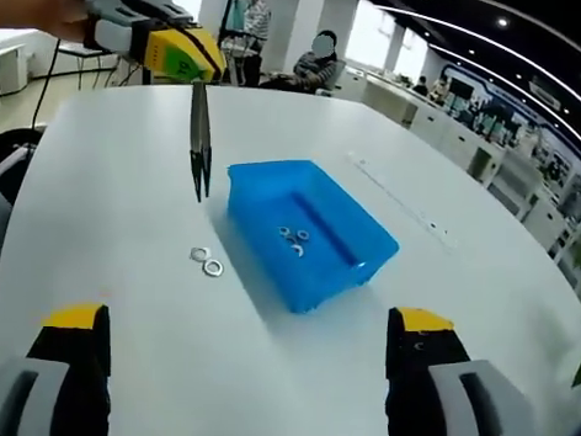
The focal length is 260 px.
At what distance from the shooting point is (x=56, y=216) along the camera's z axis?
194mm

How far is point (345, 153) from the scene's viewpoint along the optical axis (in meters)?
0.538

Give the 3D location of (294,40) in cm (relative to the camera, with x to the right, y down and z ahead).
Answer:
(17.8, -300.4, 369.1)

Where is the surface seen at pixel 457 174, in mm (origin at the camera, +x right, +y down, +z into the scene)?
(572, -129, 742)

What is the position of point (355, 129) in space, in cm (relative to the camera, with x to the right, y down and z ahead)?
(19.4, -25.0, 71.2)

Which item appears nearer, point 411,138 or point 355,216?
point 355,216

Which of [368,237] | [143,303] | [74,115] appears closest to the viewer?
[143,303]

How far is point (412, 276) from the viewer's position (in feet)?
0.980

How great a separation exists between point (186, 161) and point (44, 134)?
0.286 meters

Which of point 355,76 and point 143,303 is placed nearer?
point 143,303

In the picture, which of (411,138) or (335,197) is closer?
(335,197)

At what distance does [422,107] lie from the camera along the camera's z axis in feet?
7.379

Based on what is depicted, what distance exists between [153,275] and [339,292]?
0.169m

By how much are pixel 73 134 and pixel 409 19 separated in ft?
22.481

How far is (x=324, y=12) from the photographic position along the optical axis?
3144 millimetres

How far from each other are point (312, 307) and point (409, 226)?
0.815 ft

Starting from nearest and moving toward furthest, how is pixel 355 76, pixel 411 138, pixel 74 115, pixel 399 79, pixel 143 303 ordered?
pixel 143 303 < pixel 74 115 < pixel 411 138 < pixel 355 76 < pixel 399 79

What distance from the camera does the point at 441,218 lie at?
0.446 meters

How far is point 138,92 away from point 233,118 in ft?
0.923

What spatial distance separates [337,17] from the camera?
331.7 cm

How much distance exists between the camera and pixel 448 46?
4498mm

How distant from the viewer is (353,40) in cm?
421.1

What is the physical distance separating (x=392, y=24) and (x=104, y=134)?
643.7 cm
